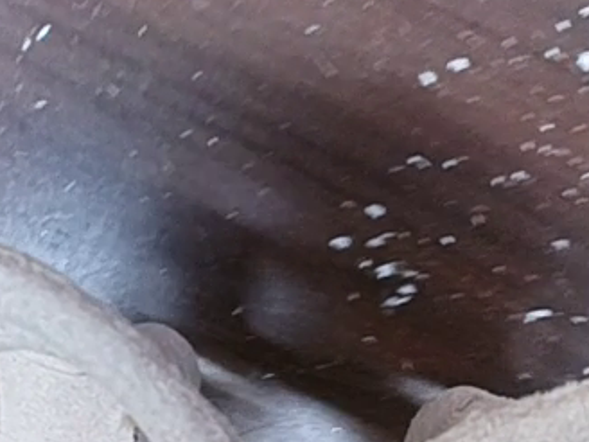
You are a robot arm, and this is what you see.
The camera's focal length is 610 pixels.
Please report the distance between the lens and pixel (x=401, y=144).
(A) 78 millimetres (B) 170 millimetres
(B)

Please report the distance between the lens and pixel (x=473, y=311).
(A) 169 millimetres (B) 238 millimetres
(A)

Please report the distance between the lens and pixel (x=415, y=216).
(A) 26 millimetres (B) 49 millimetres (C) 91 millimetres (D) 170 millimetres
(D)

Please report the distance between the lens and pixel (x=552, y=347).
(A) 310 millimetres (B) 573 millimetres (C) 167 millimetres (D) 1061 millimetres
(C)

